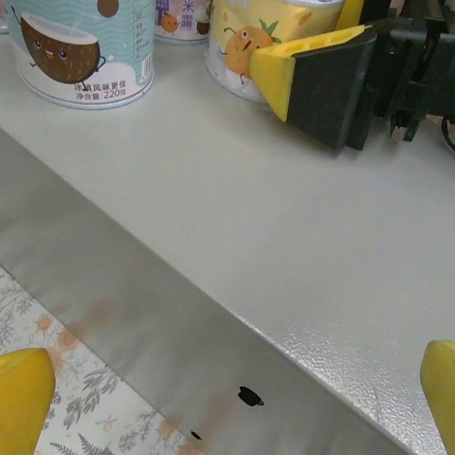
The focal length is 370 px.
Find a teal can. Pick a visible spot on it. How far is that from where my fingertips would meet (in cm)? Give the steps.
Where the fingertips would meet: at (236, 363), depth ≈ 9.4 cm
Teal can: at (84, 51), depth ≈ 17.1 cm
Ahead = object depth - fingertip depth = 17.1 - 9.4 = 7.7 cm
Right of the fingertips ≈ -7.0 cm
Down from the fingertips ≈ -11.7 cm
Total distance = √(ahead² + right² + down²) = √(7.7² + (-7.0)² + (-11.7)²) = 15.7 cm
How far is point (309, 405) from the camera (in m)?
0.16
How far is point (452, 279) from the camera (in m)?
0.18
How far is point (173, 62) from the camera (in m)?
0.23
